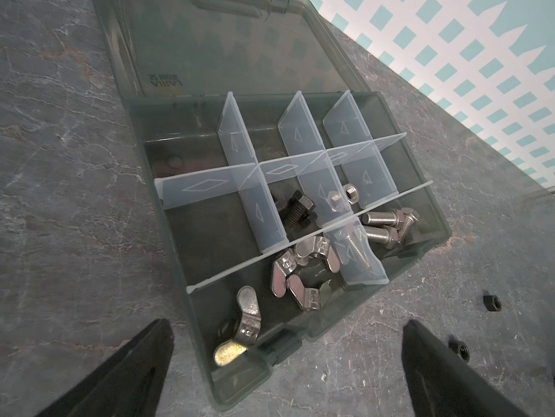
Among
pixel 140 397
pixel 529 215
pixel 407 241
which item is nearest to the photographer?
pixel 140 397

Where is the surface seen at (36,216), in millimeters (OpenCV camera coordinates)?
(-165, 5, 164)

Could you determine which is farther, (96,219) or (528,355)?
(528,355)

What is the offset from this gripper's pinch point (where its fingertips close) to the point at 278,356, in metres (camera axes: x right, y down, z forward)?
(-0.002, 0.042, 0.059)

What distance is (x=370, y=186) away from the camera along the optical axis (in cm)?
26.9

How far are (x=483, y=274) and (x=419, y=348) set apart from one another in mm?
401

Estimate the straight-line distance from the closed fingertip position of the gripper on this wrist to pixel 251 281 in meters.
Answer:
0.11

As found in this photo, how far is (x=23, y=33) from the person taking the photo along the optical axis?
0.20m

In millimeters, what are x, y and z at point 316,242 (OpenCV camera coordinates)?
(40, 31, 231)

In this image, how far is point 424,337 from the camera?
0.262ft

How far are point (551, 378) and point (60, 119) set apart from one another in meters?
0.69

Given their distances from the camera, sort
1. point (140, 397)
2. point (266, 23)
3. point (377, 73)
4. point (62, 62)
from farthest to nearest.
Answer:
point (377, 73) > point (266, 23) > point (62, 62) > point (140, 397)

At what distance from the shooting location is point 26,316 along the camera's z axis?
14.9 cm

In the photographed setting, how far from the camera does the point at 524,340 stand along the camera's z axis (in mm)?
356

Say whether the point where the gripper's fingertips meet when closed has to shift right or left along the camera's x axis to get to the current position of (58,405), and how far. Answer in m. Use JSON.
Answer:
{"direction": "left", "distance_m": 0.058}

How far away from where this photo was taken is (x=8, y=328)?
0.474ft

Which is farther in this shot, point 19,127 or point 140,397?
point 19,127

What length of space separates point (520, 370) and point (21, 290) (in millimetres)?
561

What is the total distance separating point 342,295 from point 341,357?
0.05 metres

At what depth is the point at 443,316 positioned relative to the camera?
0.974ft

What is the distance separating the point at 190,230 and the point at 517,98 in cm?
69.5

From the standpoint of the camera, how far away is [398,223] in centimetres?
28.1

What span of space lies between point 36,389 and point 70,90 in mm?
200

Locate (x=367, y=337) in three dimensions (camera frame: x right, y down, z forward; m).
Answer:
(0.094, 0.124, 0.242)

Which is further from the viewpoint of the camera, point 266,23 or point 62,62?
point 266,23

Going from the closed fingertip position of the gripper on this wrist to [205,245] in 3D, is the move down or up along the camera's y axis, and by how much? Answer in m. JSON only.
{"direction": "up", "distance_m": 0.019}

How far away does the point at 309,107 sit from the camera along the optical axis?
265 millimetres
